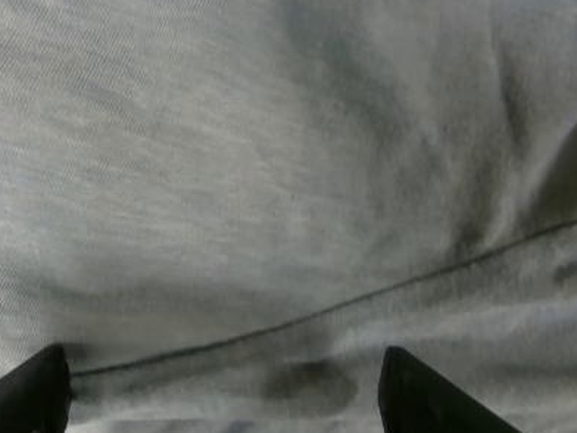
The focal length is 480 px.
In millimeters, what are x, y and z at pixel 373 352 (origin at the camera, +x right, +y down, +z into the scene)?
(20, 33, 119)

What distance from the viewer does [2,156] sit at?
8.1 cm

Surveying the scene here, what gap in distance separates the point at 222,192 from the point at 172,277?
2.2 centimetres

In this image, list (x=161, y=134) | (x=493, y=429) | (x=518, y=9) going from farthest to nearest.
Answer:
1. (x=518, y=9)
2. (x=161, y=134)
3. (x=493, y=429)

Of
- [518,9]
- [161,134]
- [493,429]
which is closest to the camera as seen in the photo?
[493,429]

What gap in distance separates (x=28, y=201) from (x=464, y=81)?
97 mm

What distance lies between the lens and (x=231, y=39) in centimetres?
9.3

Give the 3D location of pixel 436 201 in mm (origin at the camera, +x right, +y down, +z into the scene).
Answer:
(33, -4, 112)

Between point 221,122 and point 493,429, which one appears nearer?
point 493,429

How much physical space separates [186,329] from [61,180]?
4.3cm

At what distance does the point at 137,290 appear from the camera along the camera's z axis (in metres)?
0.099

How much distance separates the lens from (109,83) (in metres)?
0.087

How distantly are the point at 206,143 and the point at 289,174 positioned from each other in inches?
0.70

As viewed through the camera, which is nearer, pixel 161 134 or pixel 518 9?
pixel 161 134

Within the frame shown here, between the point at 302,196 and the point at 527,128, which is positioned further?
the point at 527,128

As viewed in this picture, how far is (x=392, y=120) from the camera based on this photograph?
108mm

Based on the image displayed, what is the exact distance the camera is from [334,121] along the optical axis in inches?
3.94

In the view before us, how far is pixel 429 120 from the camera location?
0.366 feet

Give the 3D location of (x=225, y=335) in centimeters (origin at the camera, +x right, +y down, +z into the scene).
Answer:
(-1.5, 2.8, 11.2)

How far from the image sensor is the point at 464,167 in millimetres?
116

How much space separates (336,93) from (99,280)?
0.063m

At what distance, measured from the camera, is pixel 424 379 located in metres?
0.081
